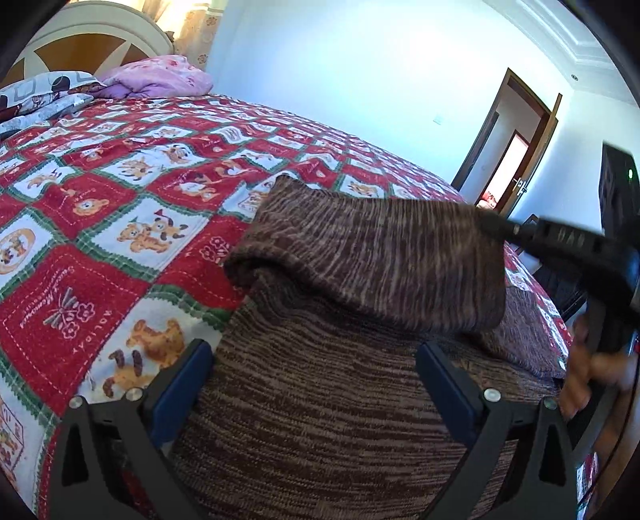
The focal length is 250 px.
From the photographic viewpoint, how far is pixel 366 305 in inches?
5.40

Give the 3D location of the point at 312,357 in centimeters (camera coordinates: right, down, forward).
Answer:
(0.0, 4.0, 11.1)

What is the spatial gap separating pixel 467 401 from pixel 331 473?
5.8 cm

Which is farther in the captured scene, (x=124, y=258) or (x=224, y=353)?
(x=124, y=258)

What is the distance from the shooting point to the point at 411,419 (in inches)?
3.90

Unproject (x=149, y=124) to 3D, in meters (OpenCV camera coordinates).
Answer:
(-0.311, -0.283, 0.324)

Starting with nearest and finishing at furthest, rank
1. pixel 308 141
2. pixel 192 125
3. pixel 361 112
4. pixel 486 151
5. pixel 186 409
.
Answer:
pixel 186 409 → pixel 192 125 → pixel 308 141 → pixel 361 112 → pixel 486 151

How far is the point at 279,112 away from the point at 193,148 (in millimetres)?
836

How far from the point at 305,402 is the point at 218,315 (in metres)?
0.059

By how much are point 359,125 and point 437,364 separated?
2.076m

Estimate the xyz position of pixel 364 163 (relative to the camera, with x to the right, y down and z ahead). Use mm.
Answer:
(120, -256, 520)

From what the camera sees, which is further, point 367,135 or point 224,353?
point 367,135

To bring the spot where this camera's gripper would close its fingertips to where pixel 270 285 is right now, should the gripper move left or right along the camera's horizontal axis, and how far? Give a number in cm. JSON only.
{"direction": "left", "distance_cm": 2.1}

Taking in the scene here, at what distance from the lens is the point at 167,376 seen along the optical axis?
6.9 centimetres

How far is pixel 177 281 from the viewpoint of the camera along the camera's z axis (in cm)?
12.1

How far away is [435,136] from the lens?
166.7cm

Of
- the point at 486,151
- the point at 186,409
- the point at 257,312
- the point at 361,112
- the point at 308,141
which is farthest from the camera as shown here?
the point at 486,151

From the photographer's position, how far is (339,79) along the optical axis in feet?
4.943

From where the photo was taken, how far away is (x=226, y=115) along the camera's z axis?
54.3cm

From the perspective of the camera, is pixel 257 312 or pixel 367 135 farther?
pixel 367 135

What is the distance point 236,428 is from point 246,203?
186mm

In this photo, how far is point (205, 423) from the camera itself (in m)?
0.073

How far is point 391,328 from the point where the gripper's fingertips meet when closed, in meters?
0.050

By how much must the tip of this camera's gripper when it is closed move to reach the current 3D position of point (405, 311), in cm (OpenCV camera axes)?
(5.6, -1.2, 0.9)

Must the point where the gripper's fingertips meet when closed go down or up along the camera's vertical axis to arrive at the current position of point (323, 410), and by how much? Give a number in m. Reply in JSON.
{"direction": "down", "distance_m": 0.023}

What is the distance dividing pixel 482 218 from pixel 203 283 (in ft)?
0.607

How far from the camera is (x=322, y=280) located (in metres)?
0.135
